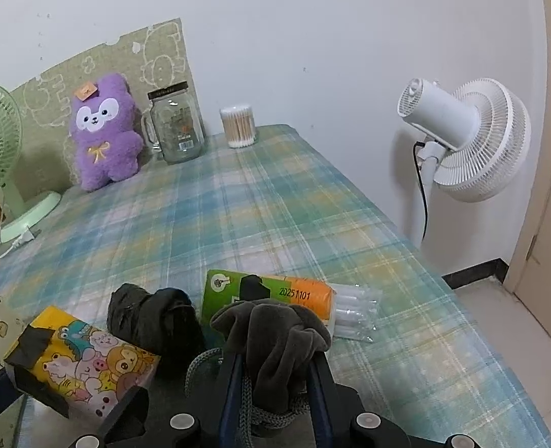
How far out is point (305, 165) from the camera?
420mm

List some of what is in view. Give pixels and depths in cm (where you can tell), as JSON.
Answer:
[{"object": "dark grey drawstring pouch", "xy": [276, 339], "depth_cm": 10.9}, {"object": "white fan", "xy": [463, 137], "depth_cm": 52.8}, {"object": "purple plush toy", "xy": [104, 132], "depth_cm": 49.3}, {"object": "tabletop", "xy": [276, 197], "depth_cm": 35.0}, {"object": "glass jar", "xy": [175, 126]}]

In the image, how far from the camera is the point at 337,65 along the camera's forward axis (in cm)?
61.8

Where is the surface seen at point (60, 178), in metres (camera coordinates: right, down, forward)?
(-0.488, -0.129, 0.593)

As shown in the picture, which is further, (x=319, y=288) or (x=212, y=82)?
(x=212, y=82)

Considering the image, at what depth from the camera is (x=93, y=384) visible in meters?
0.111

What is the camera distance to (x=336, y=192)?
1.118ft

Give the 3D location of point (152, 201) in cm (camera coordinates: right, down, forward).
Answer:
(-16.8, -3.6, 40.9)

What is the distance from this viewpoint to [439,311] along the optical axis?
0.181 metres

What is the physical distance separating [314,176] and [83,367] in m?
0.328

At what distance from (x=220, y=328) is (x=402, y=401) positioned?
103 millimetres

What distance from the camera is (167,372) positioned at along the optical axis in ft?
0.543

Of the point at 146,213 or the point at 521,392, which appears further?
the point at 146,213

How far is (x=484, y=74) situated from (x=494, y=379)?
878mm

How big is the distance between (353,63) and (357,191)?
0.437 meters

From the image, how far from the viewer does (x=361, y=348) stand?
16.8 cm

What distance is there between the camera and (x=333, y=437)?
0.063 metres

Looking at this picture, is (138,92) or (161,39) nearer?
(161,39)
